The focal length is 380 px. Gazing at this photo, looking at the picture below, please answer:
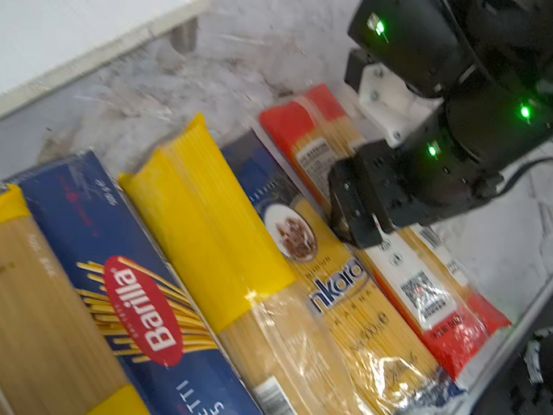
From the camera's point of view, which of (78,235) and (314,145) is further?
(314,145)

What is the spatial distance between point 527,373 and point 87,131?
1.483 ft

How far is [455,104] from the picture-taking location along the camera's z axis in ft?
0.746

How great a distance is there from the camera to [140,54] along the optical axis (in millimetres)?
400

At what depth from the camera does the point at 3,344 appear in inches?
8.58

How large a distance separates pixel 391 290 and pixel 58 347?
26.5 centimetres

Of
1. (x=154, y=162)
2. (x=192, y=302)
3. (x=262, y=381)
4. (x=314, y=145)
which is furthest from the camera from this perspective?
(x=314, y=145)

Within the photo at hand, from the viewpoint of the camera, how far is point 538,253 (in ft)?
1.388

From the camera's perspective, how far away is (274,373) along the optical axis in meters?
0.263

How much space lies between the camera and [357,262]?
0.333m

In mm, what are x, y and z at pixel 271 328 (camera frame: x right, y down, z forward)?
(-4, 84, 274)

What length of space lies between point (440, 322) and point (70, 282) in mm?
300

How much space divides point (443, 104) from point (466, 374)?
235mm

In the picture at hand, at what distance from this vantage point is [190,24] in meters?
0.406

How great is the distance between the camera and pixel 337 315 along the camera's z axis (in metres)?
0.306

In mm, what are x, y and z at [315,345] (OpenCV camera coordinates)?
(29, 99, 281)

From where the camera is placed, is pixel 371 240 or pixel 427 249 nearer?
pixel 371 240

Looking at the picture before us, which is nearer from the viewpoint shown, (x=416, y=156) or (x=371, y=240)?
(x=416, y=156)

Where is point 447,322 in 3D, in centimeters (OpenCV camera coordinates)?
(15.2, 9.8, 33.5)

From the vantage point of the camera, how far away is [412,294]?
34.5 centimetres

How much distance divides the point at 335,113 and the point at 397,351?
222 mm

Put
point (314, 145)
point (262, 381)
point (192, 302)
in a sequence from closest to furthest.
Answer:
point (262, 381) → point (192, 302) → point (314, 145)

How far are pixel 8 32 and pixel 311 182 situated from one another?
0.855 feet
